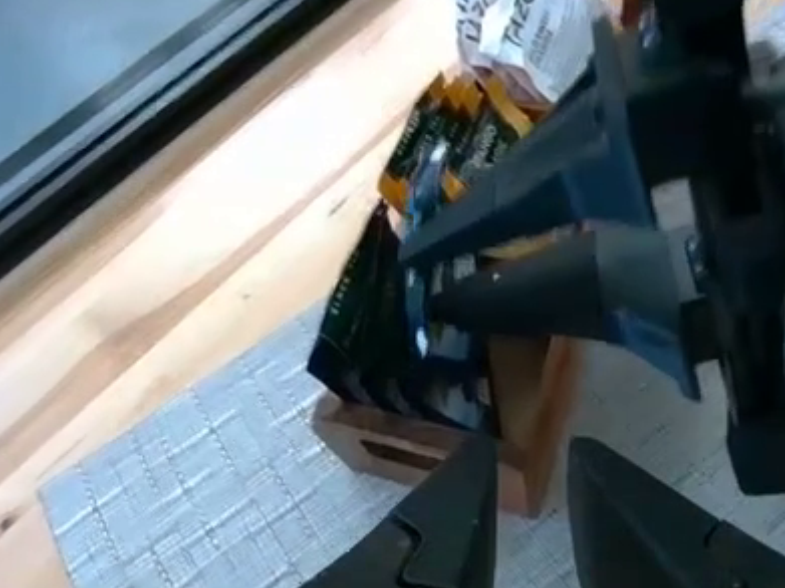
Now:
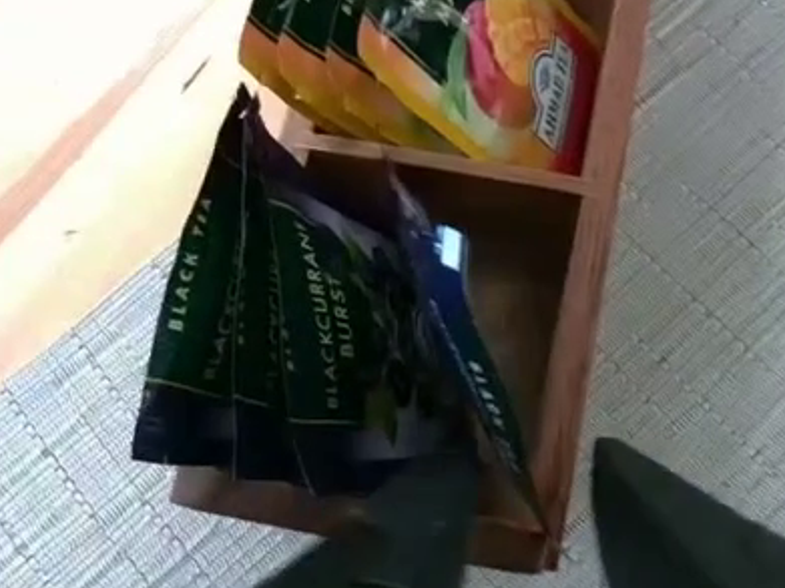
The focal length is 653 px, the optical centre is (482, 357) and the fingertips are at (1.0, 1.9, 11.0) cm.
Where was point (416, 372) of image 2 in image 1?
[462, 366]
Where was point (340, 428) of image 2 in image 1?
[416, 384]
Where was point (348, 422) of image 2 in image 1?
[424, 377]
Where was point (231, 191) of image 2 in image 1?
[371, 248]
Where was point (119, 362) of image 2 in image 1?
[267, 377]
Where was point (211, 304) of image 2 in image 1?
[354, 304]
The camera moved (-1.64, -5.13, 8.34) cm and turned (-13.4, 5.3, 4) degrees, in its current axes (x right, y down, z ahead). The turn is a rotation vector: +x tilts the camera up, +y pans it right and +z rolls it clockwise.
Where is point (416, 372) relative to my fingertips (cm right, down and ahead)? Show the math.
In image 1: (462, 366)
Lens distortion: small
Corrected for the turn = (462, 366) rotated by (13.4, -5.3, -4) degrees = (395, 214)
Shift in y = 214 - 372 = -158 px
Pixels from centre = 214 - 357 = -143 px
Depth = (focal length * move down - pixels from centre * move ahead) / shift = (653 * (-5.13) - (-143) * 8.34) / (-158) = (-3349.89 - (-1192.62)) / (-158) = -2157.27 / (-158) = 13.7 cm
Right of the camera = (x - centre x) * depth / focal length = (416 - 482) * 13.7 / 653 = -1.4 cm
Down from the camera = (y - centre y) * depth / focal length = (372 - 357) * 13.7 / 653 = 0.3 cm
Offset = (right, down, depth) - fingertips = (-1.4, 0.3, 13.7) - (1.0, 1.9, 11.0) = (-2.4, -1.6, 2.7) cm
Would the fingertips close on that exact spot? no
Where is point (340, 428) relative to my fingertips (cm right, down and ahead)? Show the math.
In image 1: (416, 384)
Lens distortion: small
Corrected for the turn = (416, 384) rotated by (13.4, -5.3, -4) degrees = (349, 236)
Shift in y = 236 - 428 = -192 px
Pixels from centre = 236 - 357 = -121 px
Depth = (focal length * move down - pixels from centre * move ahead) / shift = (653 * (-5.13) - (-121) * 8.34) / (-192) = (-3349.89 - (-1009.14)) / (-192) = -2340.75 / (-192) = 12.2 cm
Right of the camera = (x - centre x) * depth / focal length = (340 - 482) * 12.2 / 653 = -2.7 cm
Down from the camera = (y - centre y) * depth / focal length = (428 - 357) * 12.2 / 653 = 1.3 cm
Offset = (right, down, depth) - fingertips = (-2.7, 1.3, 12.2) - (1.0, 1.9, 11.0) = (-3.7, -0.6, 1.2) cm
Would the fingertips close on that exact spot? maybe
